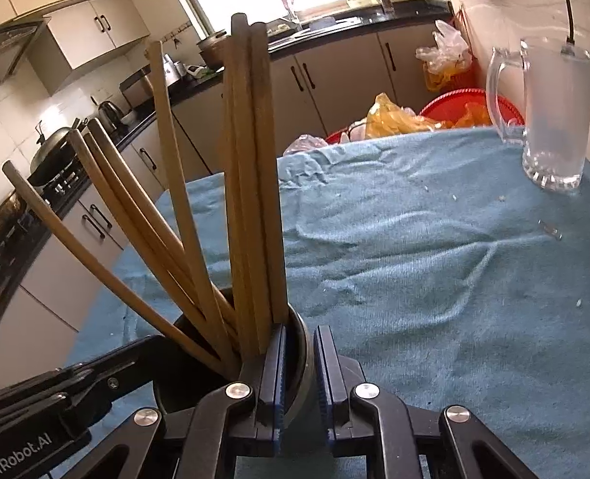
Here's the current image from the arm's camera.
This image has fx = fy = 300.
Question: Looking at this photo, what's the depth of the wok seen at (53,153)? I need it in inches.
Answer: It's 36.3 inches away.

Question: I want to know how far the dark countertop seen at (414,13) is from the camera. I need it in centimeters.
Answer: I'd estimate 90.2 centimeters.

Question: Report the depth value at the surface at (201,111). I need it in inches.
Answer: Its depth is about 54.3 inches.

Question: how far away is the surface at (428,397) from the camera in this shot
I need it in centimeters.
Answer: 16.1 centimeters or so.

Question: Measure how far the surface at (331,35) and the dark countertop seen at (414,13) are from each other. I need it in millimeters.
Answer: Close to 376 millimeters.

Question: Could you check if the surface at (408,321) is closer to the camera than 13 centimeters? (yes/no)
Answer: no

